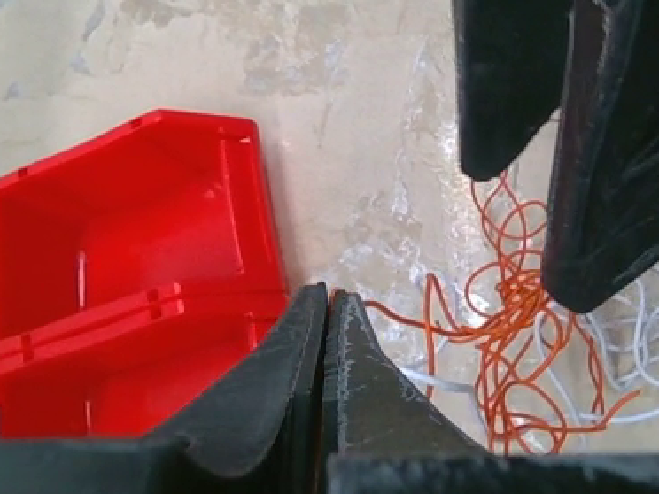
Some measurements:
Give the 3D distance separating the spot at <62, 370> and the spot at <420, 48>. approximately 30.6 centimetres
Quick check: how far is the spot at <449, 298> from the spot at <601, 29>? approximately 30.7 centimetres
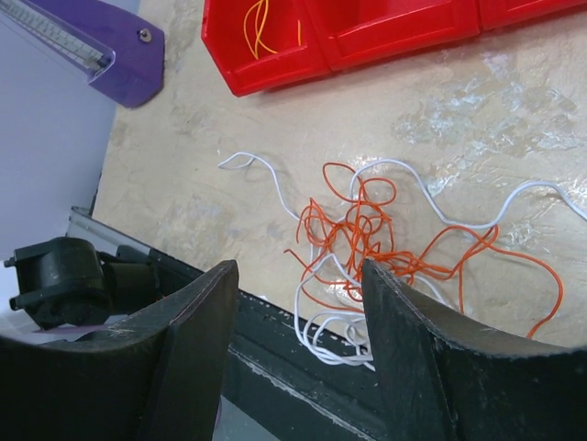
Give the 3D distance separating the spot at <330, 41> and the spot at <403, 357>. approximately 27.6 centimetres
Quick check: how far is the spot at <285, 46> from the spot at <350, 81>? approximately 9.8 centimetres
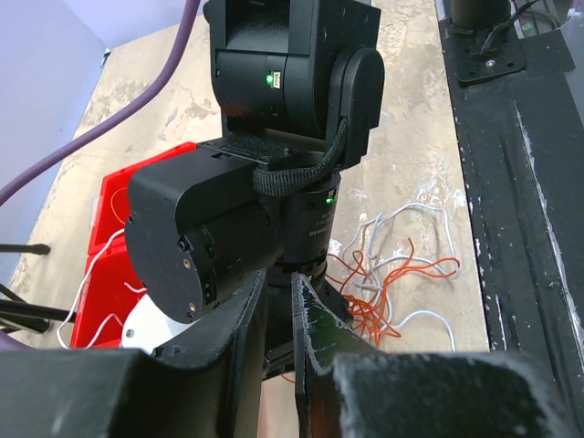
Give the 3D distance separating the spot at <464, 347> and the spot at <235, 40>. approximately 29.7 centimetres
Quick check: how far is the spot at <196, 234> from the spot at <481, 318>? approximately 27.6 centimetres
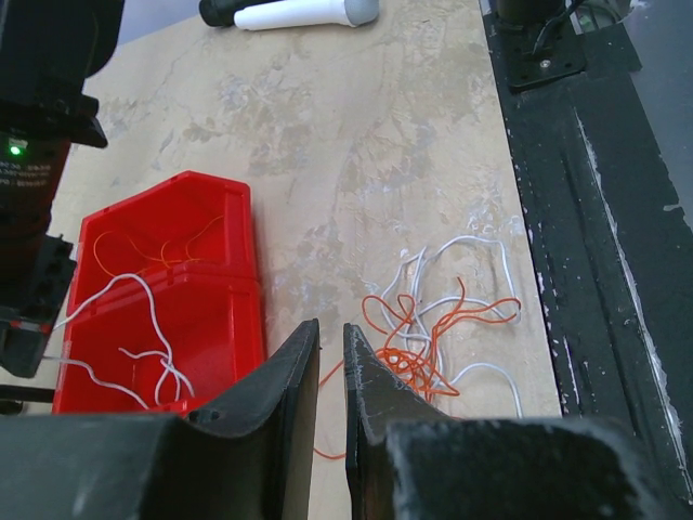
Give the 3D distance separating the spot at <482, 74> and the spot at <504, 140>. approximately 9.5 centimetres
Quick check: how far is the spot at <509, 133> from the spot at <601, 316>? approximately 19.4 centimetres
